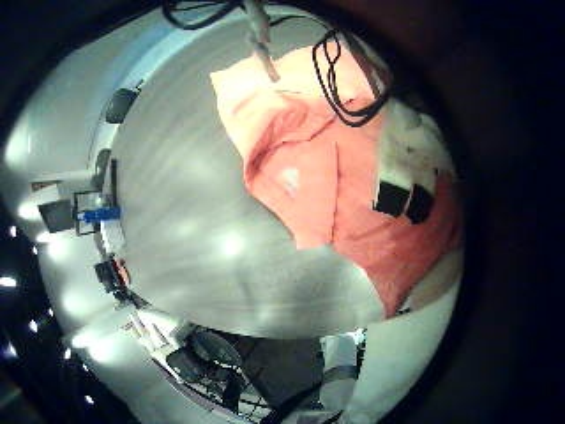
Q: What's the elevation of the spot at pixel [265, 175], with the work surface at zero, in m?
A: 0.015 m
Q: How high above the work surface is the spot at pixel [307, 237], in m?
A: 0.021 m
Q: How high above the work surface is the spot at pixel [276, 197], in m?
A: 0.019 m
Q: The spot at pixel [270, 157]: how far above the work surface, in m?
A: 0.016 m
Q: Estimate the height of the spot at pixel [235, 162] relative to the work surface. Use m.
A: 0.000 m
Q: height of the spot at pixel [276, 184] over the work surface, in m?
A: 0.015 m
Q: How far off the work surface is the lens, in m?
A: 0.234 m
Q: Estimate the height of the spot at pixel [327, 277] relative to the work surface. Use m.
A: 0.000 m
